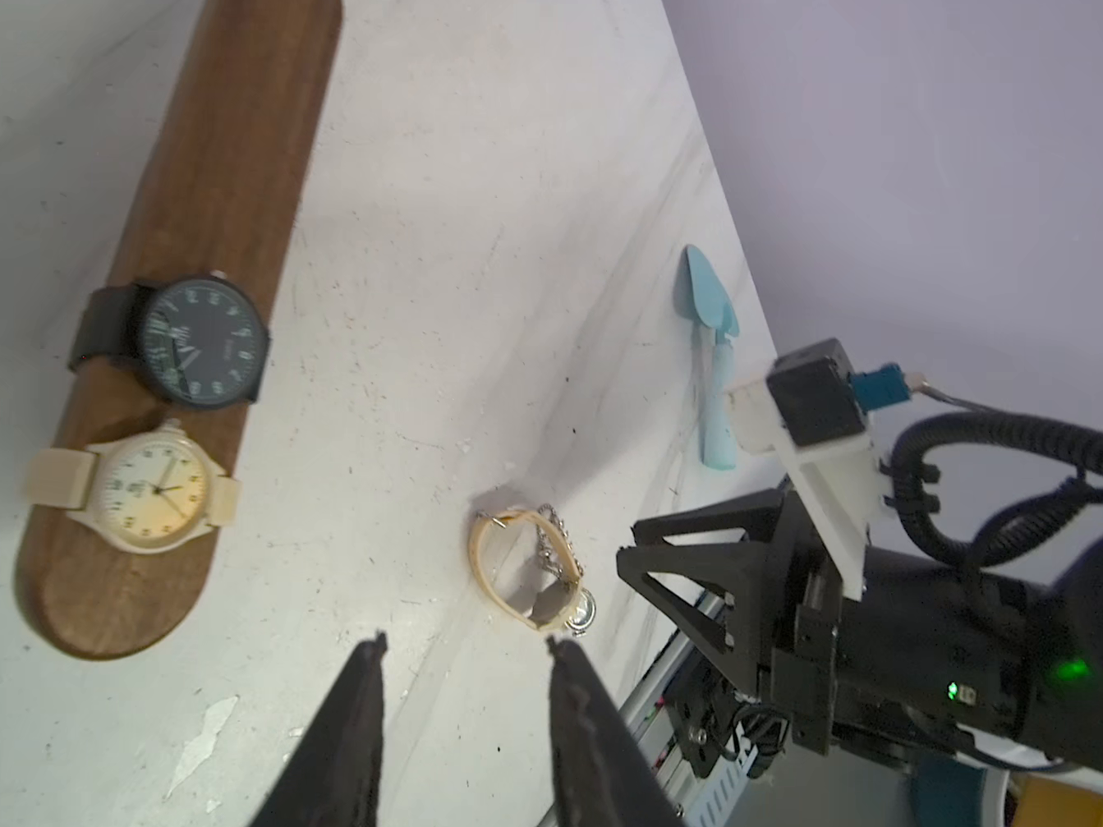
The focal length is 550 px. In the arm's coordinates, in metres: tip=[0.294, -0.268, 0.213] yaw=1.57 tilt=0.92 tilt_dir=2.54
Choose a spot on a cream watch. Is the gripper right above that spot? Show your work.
Cream watch: at (141, 500)
Going straight down, the gripper lands at: (213, 573)
Offset right in the image ≈ -0.042 m
Offset up in the image ≈ 0.028 m
Image right, in the arm's axes = (cos(yaw), sin(yaw)) = (cos(1.57), sin(1.57)) = (0.001, 1.000)
Image up, in the arm's axes = (-sin(yaw), cos(yaw)) = (-1.000, 0.001)
Move = offset right * image right + offset up * image up = -0.042 * (0.001, 1.000) + 0.028 * (-1.000, 0.001) = (-0.028, -0.042) m
New position = tip + move = (0.294, -0.268) + (-0.028, -0.042) = (0.266, -0.310) m
Length of the move = sqrt((-0.028)^2 + (-0.042)^2) = 0.050 m
Lined up (within 0.02 m)? 0.050 >= 0.02, so no
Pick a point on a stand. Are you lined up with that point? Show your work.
Stand: at (227, 172)
Going straight down, the gripper lands at: (213, 573)
Offset right in the image ≈ -0.028 m, after correcting for the viewing angle (in raw pixels, the point is right of the landing spot)
Offset up in the image ≈ 0.133 m
Image right, in the arm's axes = (cos(yaw), sin(yaw)) = (cos(1.57), sin(1.57)) = (0.001, 1.000)
Image up, in the arm's axes = (-sin(yaw), cos(yaw)) = (-1.000, 0.001)
Move = offset right * image right + offset up * image up = -0.028 * (0.001, 1.000) + 0.133 * (-1.000, 0.001) = (-0.133, -0.028) m
New position = tip + move = (0.294, -0.268) + (-0.133, -0.028) = (0.161, -0.296) m
Length of the move = sqrt((-0.133)^2 + (-0.028)^2) = 0.136 m
Lined up (within 0.02 m)? 0.136 >= 0.02, so no
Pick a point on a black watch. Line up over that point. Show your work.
Black watch: at (203, 342)
Going straight down, the gripper lands at: (213, 573)
Offset right in the image ≈ -0.030 m
Offset up in the image ≈ 0.074 m
Image right, in the arm's axes = (cos(yaw), sin(yaw)) = (cos(1.57), sin(1.57)) = (0.001, 1.000)
Image up, in the arm's axes = (-sin(yaw), cos(yaw)) = (-1.000, 0.001)
Move = offset right * image right + offset up * image up = -0.030 * (0.001, 1.000) + 0.074 * (-1.000, 0.001) = (-0.074, -0.030) m
New position = tip + move = (0.294, -0.268) + (-0.074, -0.030) = (0.220, -0.298) m
Length of the move = sqrt((-0.074)^2 + (-0.030)^2) = 0.080 m
Already lined up (within 0.02 m)? 0.080 >= 0.02, so no
